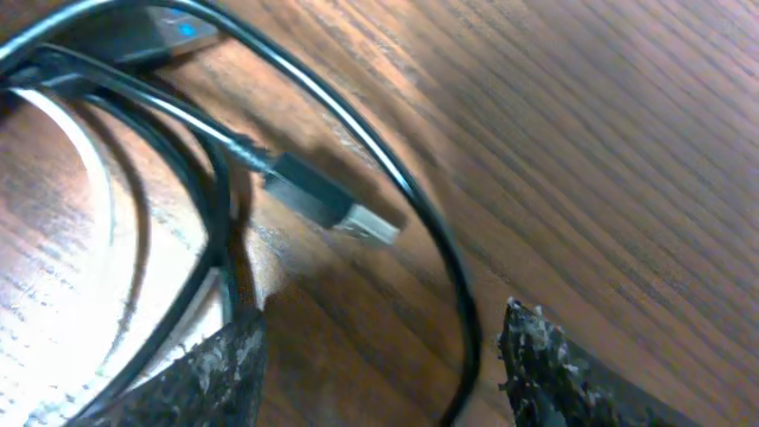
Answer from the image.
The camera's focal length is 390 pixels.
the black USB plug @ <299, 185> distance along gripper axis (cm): 1
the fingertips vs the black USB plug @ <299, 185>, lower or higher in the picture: lower
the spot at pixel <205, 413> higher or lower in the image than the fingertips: lower
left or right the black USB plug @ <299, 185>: left
